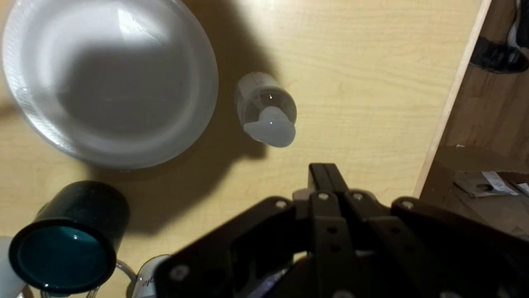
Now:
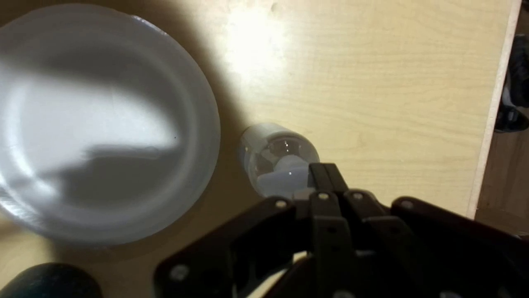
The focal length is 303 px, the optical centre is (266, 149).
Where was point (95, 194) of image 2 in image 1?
[117, 128]
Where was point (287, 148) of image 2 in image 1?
[271, 100]
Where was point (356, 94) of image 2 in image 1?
[339, 47]
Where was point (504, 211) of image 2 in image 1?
[488, 150]
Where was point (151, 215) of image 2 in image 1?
[163, 146]
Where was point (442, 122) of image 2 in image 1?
[414, 74]
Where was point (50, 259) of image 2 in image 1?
[86, 177]
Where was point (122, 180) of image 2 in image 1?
[138, 118]
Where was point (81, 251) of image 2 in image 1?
[109, 172]
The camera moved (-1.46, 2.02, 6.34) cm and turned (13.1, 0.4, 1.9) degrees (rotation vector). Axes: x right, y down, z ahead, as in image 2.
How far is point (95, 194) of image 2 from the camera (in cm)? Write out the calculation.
Same point in image 1: (117, 128)
Lens distortion: small
With the camera's turn undone = (117, 128) rotated by (-13.1, -0.4, -1.9) degrees = (113, 203)
Disparity in x = 113 - 95 = 18 px
Pixels from centre = 113 - 266 = -153 px
Depth = (focal length × move right - pixels from centre × move ahead) / disparity = (303 × (-1.46) - (-153) × 6.34) / 18 = (-442.38 - (-970.02)) / 18 = 527.64 / 18 = 29.3 cm
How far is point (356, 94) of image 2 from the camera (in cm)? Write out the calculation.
Same point in image 1: (339, 47)
Lens distortion: small
With the camera's turn undone = (339, 47) rotated by (-13.1, -0.4, -1.9) degrees = (331, 118)
Disparity in x = 331 - 356 = -25 px
Pixels from centre = 331 - 266 = 65 px
Depth = (focal length × move right - pixels from centre × move ahead) / disparity = (303 × (-1.46) - 65 × 6.34) / (-25) = (-442.38 - 412.1) / (-25) = -854.48 / (-25) = 34.2 cm
